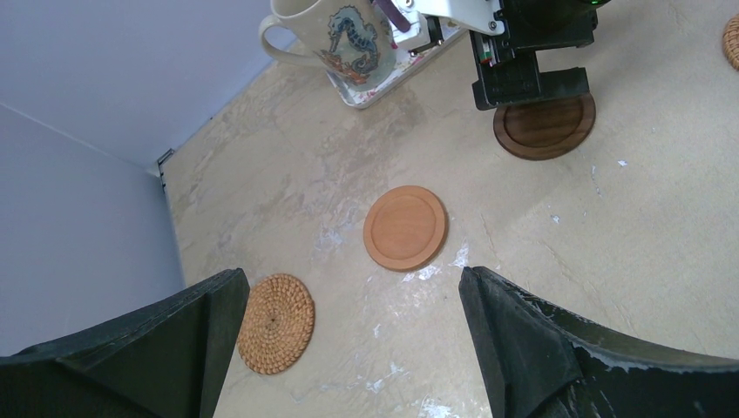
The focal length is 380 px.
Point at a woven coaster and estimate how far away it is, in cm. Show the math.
Pixel: (275, 333)
Edge pixels: (264, 373), (291, 275)
Apparent span = √((291 - 264)² + (373 - 275)²) = 102 px
True span ≈ 10.6 cm
Distance from the camera = focal length × true span / apparent span = 380 × 10.6 / 102 = 39.5 cm
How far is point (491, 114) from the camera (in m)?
0.387
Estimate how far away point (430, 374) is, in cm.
32.4
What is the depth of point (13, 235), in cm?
40.0
